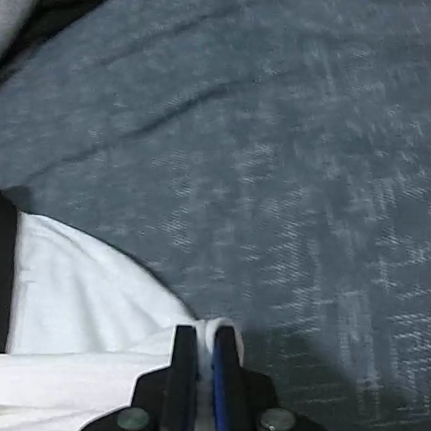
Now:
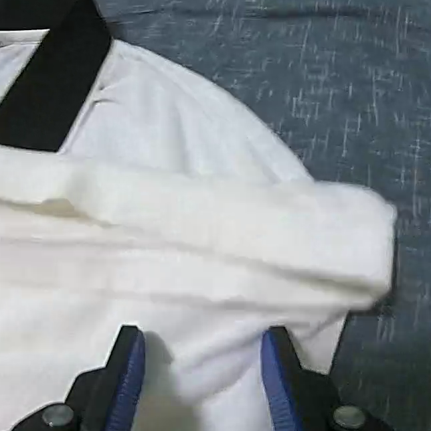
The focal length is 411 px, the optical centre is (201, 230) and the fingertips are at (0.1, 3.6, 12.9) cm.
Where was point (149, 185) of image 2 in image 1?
[67, 369]
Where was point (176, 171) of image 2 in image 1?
[86, 342]
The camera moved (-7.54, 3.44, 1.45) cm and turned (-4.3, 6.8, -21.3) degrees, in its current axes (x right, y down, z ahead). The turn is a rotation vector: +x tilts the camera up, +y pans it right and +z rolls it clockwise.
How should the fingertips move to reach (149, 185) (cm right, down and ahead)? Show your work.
Same point in image 1: (67, 369)
Lens distortion: too large to triangulate
Estimated depth ~ 14.7 cm
Right of the camera = (x - centre x) * depth / focal length = (149 - 201) * 14.7 / 411 = -1.9 cm
Down from the camera = (y - centre y) * depth / focal length = (185 - 230) * 14.7 / 411 = -1.6 cm
From the fingertips = (right, down, depth) - fingertips = (-1.9, -1.6, 14.7) - (0.1, 3.6, 12.9) = (-2.0, -5.2, 1.8) cm
Would the fingertips close on that exact spot? no
